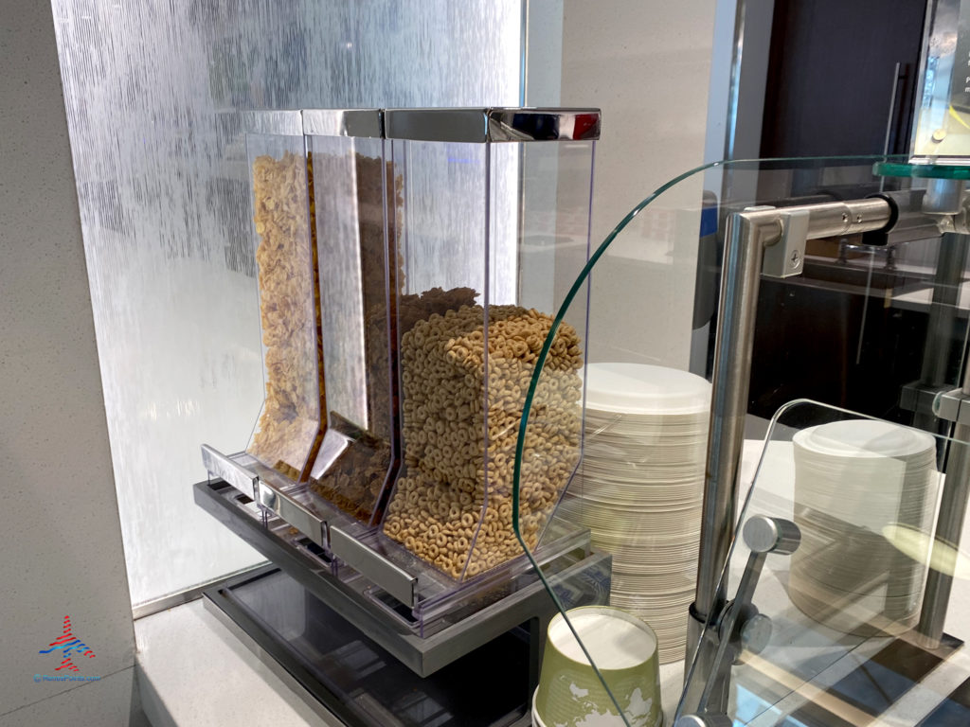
How far away from the viewer does the chrome dispenser lid at pixel (491, 125) sit? Reply in plain English.
Answer:
34.5 inches.
How far away from the viewer does the cereal dispenser at pixel (413, 395) sit? Reply in plain English.
Answer:
39.8 inches.
How far away from the viewer does the clear acrylic dispenser bin at pixel (487, 329) sit? Reply in plain English.
Answer:
36.6 inches.
